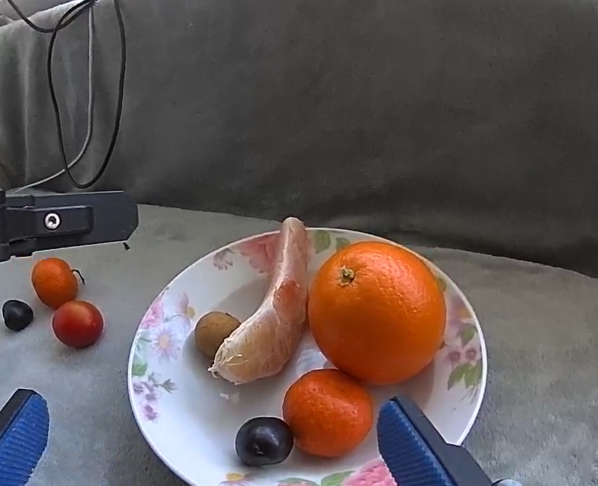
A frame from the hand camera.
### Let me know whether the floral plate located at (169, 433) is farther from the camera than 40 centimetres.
No

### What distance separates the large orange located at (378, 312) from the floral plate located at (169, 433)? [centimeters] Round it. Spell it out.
Eleven centimetres

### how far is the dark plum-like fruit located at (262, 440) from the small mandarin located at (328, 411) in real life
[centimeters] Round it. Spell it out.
Three centimetres

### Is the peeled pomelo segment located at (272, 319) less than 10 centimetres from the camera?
No

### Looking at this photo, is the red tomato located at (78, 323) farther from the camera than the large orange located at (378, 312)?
Yes

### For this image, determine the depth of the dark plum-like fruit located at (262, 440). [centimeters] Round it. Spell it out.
Seventeen centimetres

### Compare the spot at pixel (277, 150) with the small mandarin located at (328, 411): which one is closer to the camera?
The small mandarin located at (328, 411)

